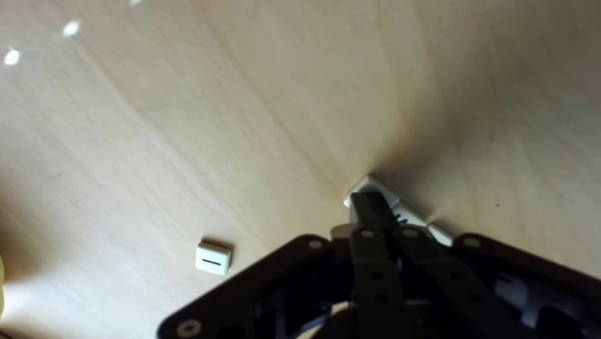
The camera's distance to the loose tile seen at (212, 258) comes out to 20.6 centimeters.
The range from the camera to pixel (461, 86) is 14.0 centimeters.
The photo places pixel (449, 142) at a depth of 15.2 centimeters.
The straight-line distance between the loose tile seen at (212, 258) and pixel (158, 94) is 9.3 centimeters.
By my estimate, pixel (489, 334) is 7.5 centimeters from the camera.
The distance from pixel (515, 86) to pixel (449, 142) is 3.1 centimeters.
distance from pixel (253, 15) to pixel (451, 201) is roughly 11.4 centimeters
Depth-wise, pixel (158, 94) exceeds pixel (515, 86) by 2.6 centimeters.
